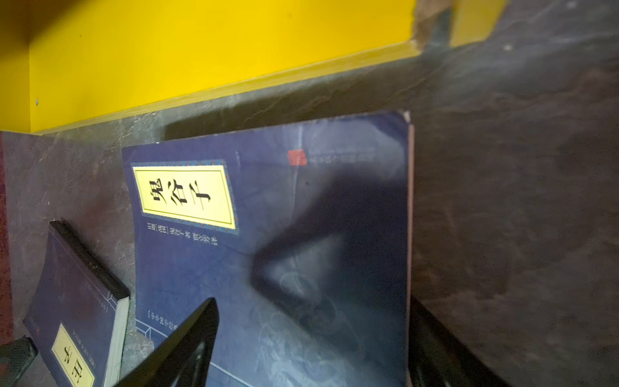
distance camera to the spot at pixel (271, 188) (centimetres):
9.3
straight-line distance the spot at pixel (554, 222) to the spot at pixel (255, 71) (centimetres):
13.8
depth reading for the spot at pixel (352, 97) (centimetres):
10.5
depth at the spot at pixel (218, 302) (centimetres):
12.0
the spot at pixel (114, 254) depth estimate (centimetres):
22.2
proximity winner the spot at pixel (255, 71) vs the spot at pixel (554, 222):
spot at pixel (554, 222)
